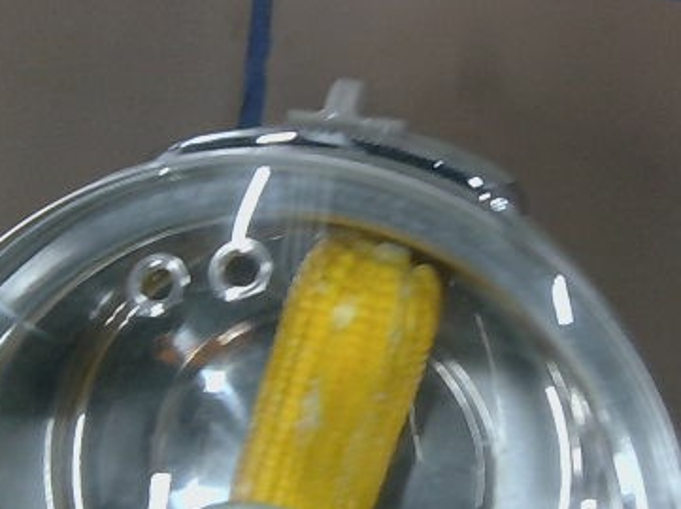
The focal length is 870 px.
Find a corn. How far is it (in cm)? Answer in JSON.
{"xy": [361, 310], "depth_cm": 27.6}
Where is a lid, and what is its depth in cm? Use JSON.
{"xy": [180, 342], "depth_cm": 31.9}
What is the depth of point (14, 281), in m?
0.252
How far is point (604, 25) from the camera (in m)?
0.357
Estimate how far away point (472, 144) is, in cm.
36.4
